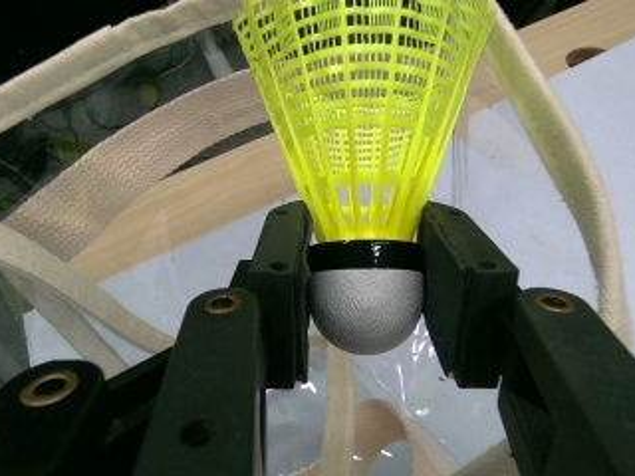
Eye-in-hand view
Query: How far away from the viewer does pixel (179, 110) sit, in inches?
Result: Estimated at 7.1 in.
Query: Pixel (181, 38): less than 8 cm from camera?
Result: no
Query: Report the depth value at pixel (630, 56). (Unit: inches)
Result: The depth is 14.9 in.
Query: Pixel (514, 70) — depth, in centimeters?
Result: About 8.7 cm from the camera.
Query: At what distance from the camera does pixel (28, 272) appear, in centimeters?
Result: Pixel (28, 272) sits about 12.9 cm away.
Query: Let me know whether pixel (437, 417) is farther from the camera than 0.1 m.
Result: yes
